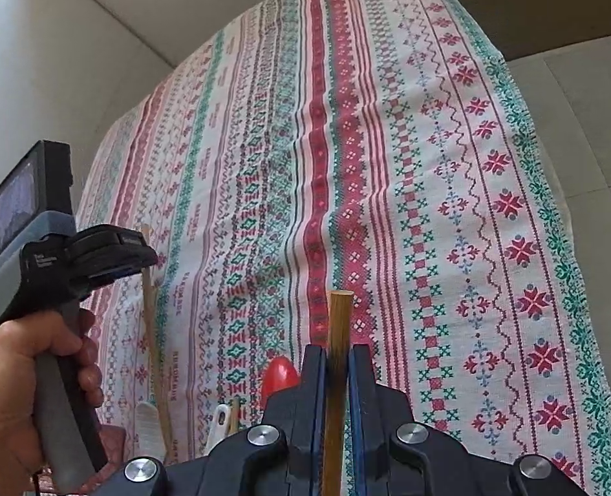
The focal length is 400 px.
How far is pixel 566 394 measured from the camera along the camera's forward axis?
5.76 inches

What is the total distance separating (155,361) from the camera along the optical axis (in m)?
0.314

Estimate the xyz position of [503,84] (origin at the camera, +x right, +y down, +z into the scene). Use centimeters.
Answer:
(13.4, -11.4, 23.2)

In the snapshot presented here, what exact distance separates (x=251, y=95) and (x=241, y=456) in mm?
385

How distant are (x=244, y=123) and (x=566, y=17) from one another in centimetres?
69.4

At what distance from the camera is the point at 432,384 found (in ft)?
0.613

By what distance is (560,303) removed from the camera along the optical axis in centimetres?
16.4

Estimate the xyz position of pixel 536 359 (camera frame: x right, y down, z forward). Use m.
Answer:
(0.110, 0.053, 0.161)

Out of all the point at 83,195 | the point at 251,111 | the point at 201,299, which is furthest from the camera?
the point at 83,195

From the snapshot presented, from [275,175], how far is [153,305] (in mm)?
162

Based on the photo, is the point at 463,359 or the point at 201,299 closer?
the point at 463,359

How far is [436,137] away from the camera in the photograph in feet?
0.810

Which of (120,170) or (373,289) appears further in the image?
(120,170)

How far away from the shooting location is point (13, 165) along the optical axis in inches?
23.53

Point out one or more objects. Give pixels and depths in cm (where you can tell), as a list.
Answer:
- red spoon (280, 378)
- white spoon (149, 416): 29.0 cm
- loose stick (152, 338): 32.6 cm

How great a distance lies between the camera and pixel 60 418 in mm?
178

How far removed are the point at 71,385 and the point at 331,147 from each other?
0.812 feet

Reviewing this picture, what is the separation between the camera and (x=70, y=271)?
204mm
